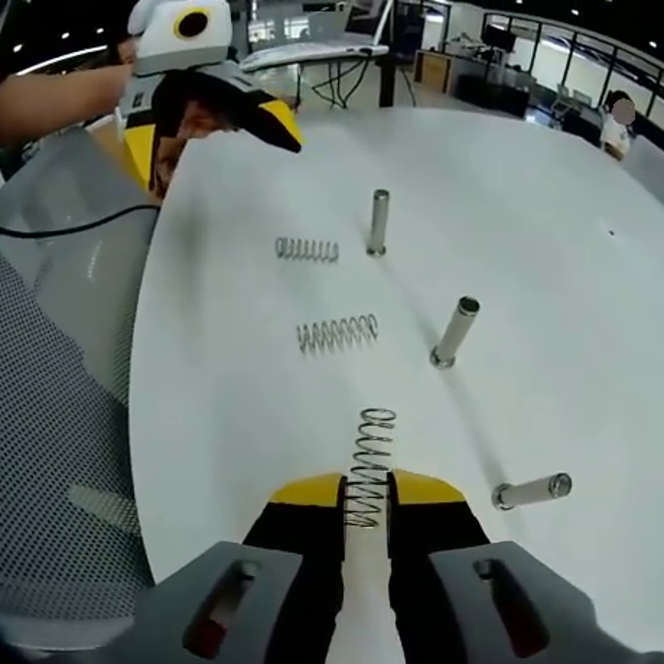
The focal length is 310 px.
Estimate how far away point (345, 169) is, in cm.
33.6
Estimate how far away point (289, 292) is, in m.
0.22
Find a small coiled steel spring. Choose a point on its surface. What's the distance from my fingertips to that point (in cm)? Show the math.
Where the fingertips would meet: pixel (365, 480), depth ≈ 12.5 cm
Small coiled steel spring: pixel (351, 331), depth ≈ 20.5 cm
Forward = object depth − fingertip depth = 20.5 − 12.5 = 8.0 cm
Right of the fingertips ≈ -0.7 cm
Down from the fingertips ≈ -6.8 cm
Total distance = √(forward² + right² + down²) = √(8.0² + (-0.7)² + (-6.8)²) = 10.5 cm
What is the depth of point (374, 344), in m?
0.20
